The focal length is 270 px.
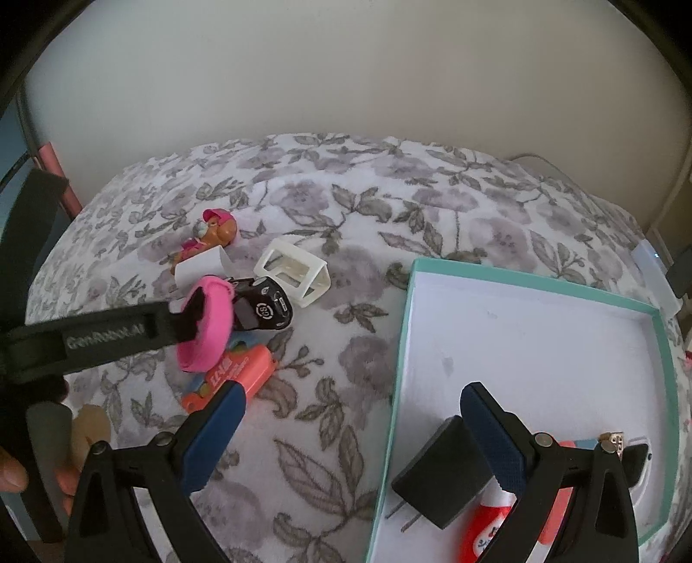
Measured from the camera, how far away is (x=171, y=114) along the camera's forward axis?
386 mm

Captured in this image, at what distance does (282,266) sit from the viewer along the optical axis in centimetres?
19.3

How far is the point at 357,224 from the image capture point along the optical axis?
9.46 inches

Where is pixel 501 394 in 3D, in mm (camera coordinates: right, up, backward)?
(99, -58, -148)

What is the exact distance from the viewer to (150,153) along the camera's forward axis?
0.477 meters

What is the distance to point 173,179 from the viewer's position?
1.169ft

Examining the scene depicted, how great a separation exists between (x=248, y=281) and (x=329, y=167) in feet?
0.713

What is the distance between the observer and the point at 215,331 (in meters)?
0.132

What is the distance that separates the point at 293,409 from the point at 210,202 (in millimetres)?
276

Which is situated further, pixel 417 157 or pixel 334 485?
pixel 417 157

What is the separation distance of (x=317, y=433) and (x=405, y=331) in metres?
0.082

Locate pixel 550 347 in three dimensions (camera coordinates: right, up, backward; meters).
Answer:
(0.152, -0.032, -0.159)

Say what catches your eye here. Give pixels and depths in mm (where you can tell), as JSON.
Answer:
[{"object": "black toy car", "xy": [263, 310], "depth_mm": 153}, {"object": "teal tray", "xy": [536, 282], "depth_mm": 166}, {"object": "orange pack", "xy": [233, 377]}, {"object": "black plug", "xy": [437, 477], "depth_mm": 105}, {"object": "white frame box", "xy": [293, 273], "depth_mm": 190}]

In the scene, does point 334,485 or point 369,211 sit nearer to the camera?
point 334,485

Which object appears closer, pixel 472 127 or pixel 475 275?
pixel 475 275

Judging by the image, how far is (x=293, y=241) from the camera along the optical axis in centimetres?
22.4

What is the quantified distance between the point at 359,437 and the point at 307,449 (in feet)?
0.107

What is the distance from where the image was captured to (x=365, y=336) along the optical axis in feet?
0.599
